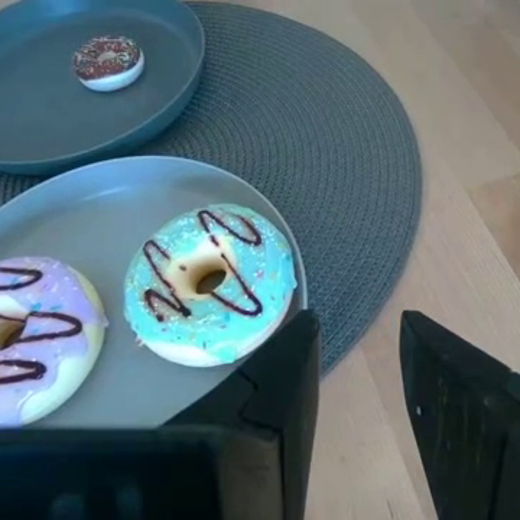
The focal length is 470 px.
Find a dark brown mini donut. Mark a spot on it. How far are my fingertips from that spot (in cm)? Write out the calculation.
Where the fingertips would meet: at (369, 341), depth ≈ 10.9 cm
Dark brown mini donut: at (109, 55), depth ≈ 33.5 cm
Forward = object depth - fingertip depth = 33.5 - 10.9 = 22.6 cm
Right of the fingertips ≈ -16.5 cm
Down from the fingertips ≈ -16.7 cm
Distance = √(forward² + right² + down²) = √(22.6² + (-16.5)² + (-16.7)²) = 32.6 cm
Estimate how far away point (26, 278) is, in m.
0.221
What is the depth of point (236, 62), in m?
0.353
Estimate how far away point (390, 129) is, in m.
0.309
